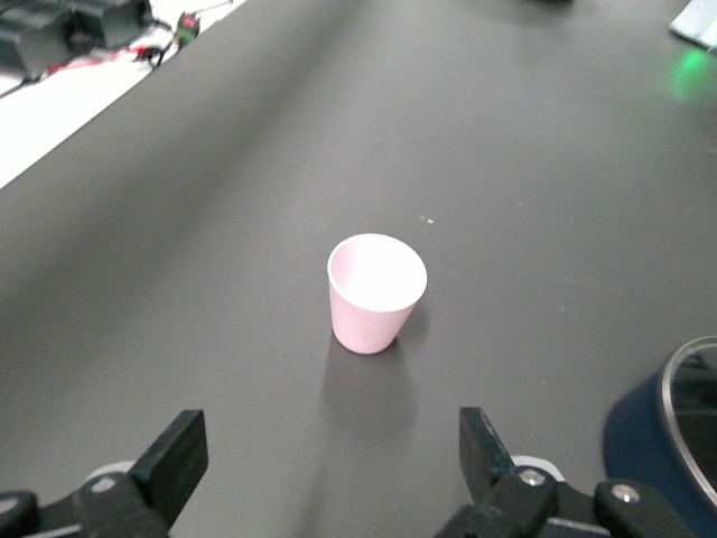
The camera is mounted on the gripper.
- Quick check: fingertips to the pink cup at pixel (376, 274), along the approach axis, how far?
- 210 millimeters more.
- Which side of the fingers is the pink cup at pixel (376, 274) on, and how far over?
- Estimate: 23 millimeters right.
